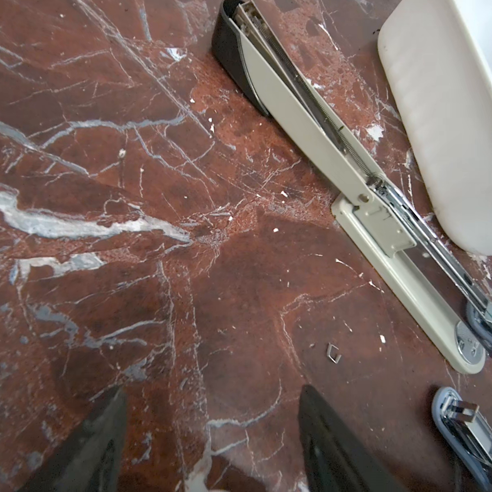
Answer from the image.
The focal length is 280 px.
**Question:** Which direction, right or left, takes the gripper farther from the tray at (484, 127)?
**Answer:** left

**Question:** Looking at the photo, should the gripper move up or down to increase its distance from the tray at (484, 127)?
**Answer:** down

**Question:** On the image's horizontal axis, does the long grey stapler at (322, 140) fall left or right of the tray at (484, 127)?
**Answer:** left

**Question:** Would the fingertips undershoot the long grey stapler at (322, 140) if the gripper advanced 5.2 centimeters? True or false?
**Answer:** true

